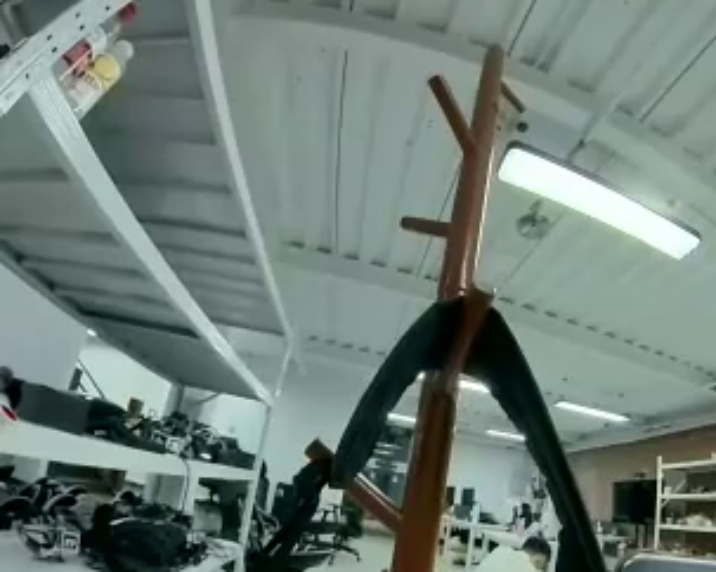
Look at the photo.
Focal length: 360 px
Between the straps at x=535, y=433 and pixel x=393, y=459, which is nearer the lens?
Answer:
straps at x=535, y=433
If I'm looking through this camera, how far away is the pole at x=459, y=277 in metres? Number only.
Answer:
0.3
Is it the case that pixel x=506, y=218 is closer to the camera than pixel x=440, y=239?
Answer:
Yes.
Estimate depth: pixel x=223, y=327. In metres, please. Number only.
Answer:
2.4
